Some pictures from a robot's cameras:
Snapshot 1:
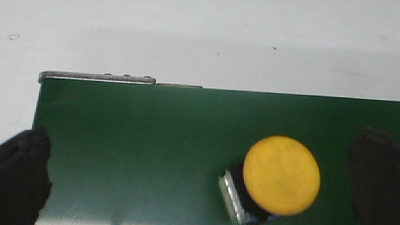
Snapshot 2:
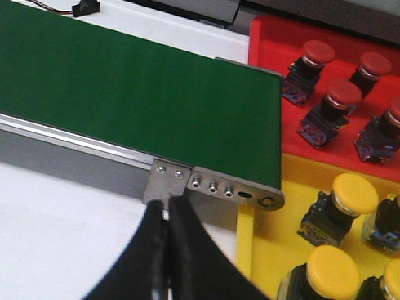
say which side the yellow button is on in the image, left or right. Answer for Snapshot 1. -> right
